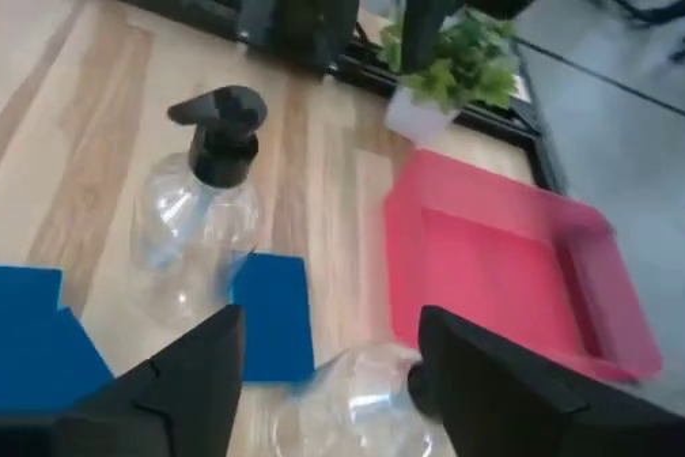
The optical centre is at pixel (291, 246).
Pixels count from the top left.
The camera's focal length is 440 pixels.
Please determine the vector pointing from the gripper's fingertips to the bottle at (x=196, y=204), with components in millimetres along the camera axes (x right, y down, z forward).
[-61, -41, 124]
